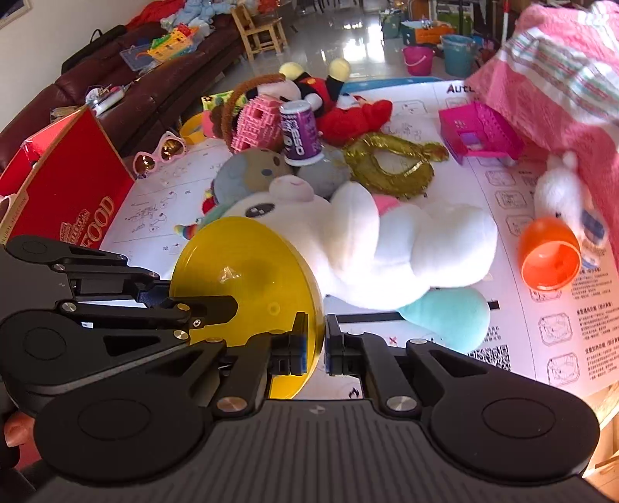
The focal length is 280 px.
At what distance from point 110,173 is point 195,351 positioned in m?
0.54

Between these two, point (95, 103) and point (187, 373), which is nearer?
point (187, 373)

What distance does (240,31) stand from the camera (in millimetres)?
2035

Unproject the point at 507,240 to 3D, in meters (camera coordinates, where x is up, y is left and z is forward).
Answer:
(0.013, -0.210, 0.271)

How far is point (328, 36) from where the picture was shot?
94.57 inches

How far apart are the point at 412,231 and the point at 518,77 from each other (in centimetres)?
29.0

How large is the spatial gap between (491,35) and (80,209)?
2737 millimetres

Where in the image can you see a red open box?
(66, 194)

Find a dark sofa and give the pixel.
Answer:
(135, 77)

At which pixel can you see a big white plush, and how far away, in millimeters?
[368,240], 170 millimeters

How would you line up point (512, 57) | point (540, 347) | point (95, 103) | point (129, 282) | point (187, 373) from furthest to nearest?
point (95, 103) > point (512, 57) > point (540, 347) > point (129, 282) > point (187, 373)

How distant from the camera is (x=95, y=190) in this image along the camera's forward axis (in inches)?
15.90

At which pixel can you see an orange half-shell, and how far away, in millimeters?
(549, 255), 220 millimeters

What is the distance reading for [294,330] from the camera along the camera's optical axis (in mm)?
103

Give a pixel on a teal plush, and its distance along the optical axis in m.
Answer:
(449,313), 0.215 m

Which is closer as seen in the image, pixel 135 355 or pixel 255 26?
pixel 135 355

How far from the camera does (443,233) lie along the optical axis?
0.17m

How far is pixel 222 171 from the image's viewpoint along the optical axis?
309mm

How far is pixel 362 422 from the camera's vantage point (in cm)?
5.1

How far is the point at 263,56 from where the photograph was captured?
90.30 inches

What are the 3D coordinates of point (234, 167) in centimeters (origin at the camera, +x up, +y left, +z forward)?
(9.5, 9.3, 30.8)

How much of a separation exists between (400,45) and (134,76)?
216.6 centimetres
